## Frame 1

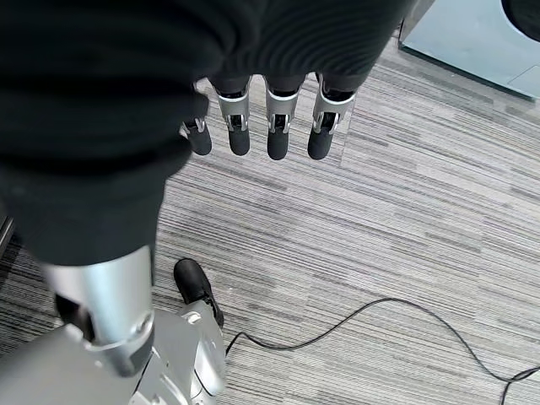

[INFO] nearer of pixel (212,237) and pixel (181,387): pixel (181,387)
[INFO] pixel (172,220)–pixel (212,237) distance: 108 millimetres
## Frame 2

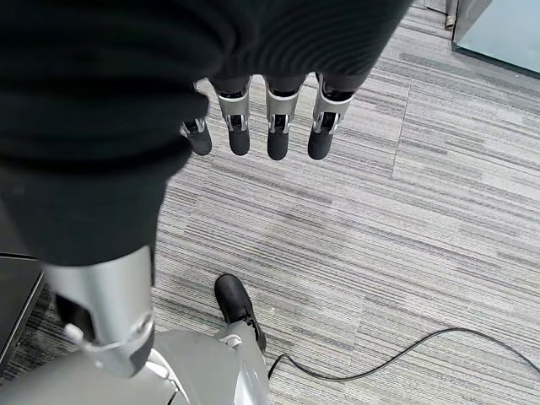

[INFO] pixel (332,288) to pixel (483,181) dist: 477 millimetres
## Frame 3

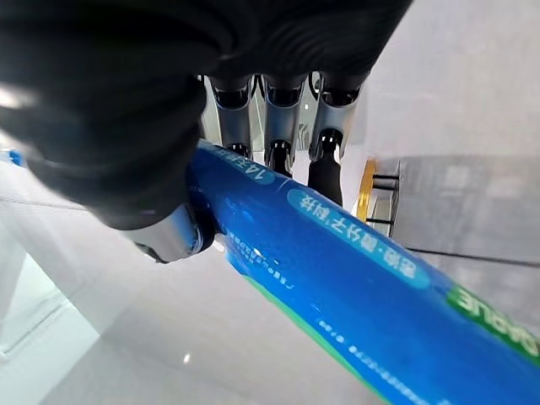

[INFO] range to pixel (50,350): 1615 millimetres
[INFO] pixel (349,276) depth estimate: 87 millimetres
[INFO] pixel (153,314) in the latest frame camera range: 1141 millimetres
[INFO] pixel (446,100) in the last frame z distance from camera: 369 millimetres
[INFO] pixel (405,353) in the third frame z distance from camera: 80 millimetres
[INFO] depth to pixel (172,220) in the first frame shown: 654 millimetres
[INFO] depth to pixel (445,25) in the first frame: 711 millimetres
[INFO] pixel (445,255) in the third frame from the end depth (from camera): 715 millimetres
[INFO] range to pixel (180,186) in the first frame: 674 millimetres
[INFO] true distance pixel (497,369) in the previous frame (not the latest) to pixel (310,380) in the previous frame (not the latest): 403 millimetres
